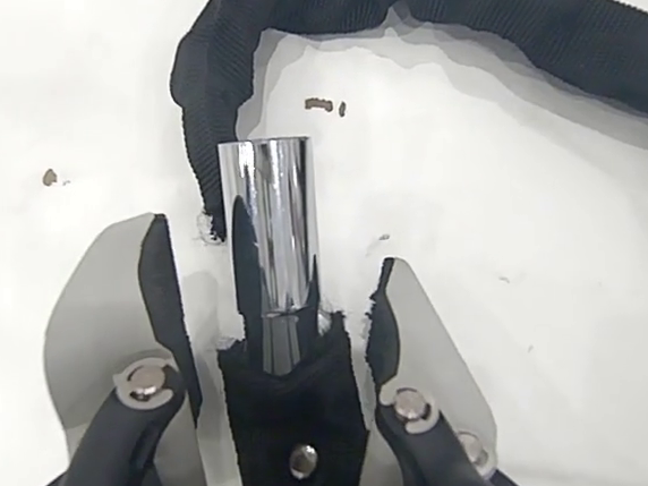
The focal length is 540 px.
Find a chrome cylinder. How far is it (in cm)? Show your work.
Location: (266, 173)
Opposite edges: (263, 139), (285, 372)
Apparent size = sqrt((285 - 263)^2 + (372 - 139)^2) = 234 px
Physical size ≈ 4.7 cm
Distance from the camera = focal length * physical size / apparent size = 540 * 4.7 / 234 = 10.8 cm
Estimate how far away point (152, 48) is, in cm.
16.6
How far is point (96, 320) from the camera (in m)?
0.10
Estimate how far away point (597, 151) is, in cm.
13.8
